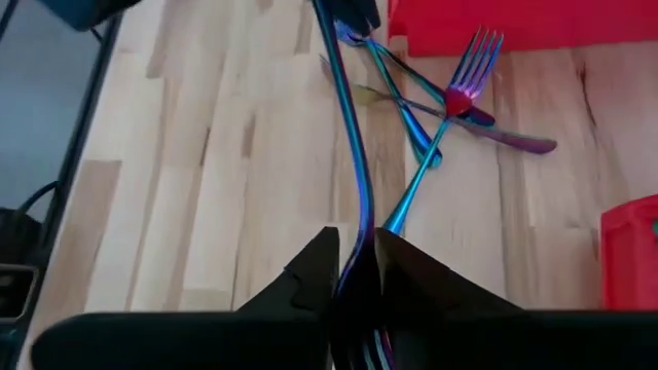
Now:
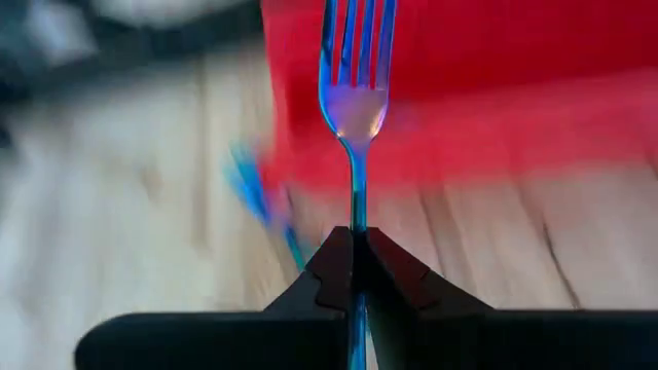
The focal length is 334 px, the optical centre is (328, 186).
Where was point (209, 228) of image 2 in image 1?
[307, 39]
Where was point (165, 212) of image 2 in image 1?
[272, 25]
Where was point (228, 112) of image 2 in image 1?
out of view
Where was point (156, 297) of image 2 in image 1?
[261, 81]
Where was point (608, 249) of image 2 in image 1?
[625, 85]
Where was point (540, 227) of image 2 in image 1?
[575, 66]
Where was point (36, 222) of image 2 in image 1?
[163, 22]
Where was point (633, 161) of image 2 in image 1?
out of view
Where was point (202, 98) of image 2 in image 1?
out of view
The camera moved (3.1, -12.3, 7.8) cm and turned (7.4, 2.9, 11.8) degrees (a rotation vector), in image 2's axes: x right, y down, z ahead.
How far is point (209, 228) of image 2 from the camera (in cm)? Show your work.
In image 1: (307, 39)
Lens distortion: small
Without the rotation = (307, 39) rotated by (-7.4, -2.9, -11.8) degrees = (267, 96)
Shift in y = 96 − 228 = -132 px
Pixels from centre = 96 − 186 = -90 px
Depth = (focal length × move down − pixels from centre × move ahead) / shift = (334 × (-12.3) − (-90) × 7.8) / (-132) = (-4108.2 − (-702)) / (-132) = -3406.2 / (-132) = 25.8 cm
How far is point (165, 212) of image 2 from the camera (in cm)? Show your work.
In image 1: (272, 25)
Lens distortion: small
Without the rotation = (272, 25) rotated by (-7.4, -2.9, -11.8) degrees = (231, 89)
Shift in y = 89 − 212 = -123 px
Pixels from centre = 89 − 186 = -97 px
Depth = (focal length × move down − pixels from centre × move ahead) / shift = (334 × (-12.3) − (-97) × 7.8) / (-123) = (-4108.2 − (-756.6)) / (-123) = -3351.6 / (-123) = 27.2 cm
